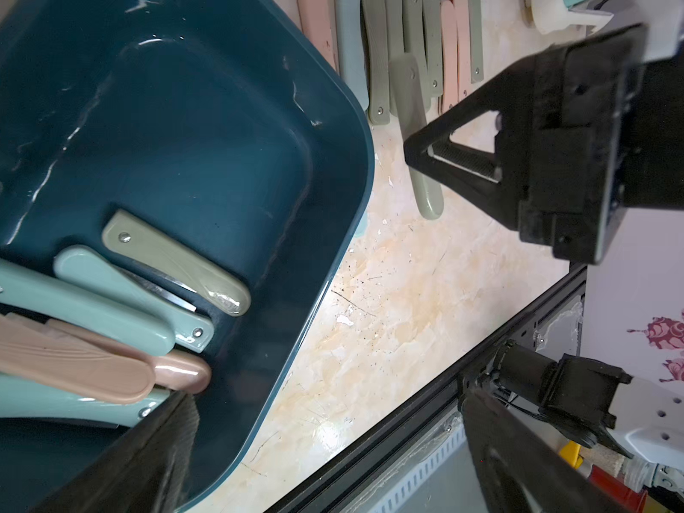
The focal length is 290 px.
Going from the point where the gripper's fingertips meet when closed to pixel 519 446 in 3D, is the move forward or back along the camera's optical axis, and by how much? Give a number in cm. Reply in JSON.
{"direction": "back", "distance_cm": 2.5}

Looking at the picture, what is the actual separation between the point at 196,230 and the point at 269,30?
0.384ft

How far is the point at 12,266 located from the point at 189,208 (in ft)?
0.280

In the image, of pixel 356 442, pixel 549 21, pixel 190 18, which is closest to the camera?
pixel 190 18

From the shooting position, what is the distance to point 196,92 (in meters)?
0.170

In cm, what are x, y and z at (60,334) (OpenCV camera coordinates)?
(-14.7, 3.8, 14.2)

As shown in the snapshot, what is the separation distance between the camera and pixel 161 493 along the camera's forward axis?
0.271ft

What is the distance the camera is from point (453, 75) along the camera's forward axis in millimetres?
290

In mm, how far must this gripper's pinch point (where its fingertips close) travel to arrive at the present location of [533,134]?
120

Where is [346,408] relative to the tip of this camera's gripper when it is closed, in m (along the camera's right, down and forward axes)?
(0.009, 0.098, 0.204)

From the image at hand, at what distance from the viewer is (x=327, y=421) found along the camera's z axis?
11.33 inches

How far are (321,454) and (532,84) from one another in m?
0.318

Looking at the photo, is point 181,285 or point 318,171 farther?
point 318,171

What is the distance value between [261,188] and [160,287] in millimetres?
91

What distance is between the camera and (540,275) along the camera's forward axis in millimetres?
515

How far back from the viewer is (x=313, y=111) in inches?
7.16

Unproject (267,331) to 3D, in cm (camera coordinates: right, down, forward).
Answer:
(-5.1, 4.8, 19.4)

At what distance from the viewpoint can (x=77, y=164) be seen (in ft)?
0.476

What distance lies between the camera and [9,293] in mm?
129

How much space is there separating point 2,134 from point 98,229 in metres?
0.061

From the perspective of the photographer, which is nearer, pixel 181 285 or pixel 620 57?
pixel 620 57

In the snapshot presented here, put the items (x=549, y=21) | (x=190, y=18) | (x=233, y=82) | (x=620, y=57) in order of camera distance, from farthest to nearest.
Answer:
(x=549, y=21)
(x=233, y=82)
(x=190, y=18)
(x=620, y=57)

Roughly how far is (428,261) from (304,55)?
0.246m

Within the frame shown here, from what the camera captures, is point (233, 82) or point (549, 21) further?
point (549, 21)

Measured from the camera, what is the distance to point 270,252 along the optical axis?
0.217 meters

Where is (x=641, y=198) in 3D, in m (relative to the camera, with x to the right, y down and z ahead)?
(0.109, -0.020, 0.111)

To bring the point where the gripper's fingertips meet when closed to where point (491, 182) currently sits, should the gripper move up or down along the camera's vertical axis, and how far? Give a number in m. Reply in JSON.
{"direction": "up", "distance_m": 0.083}
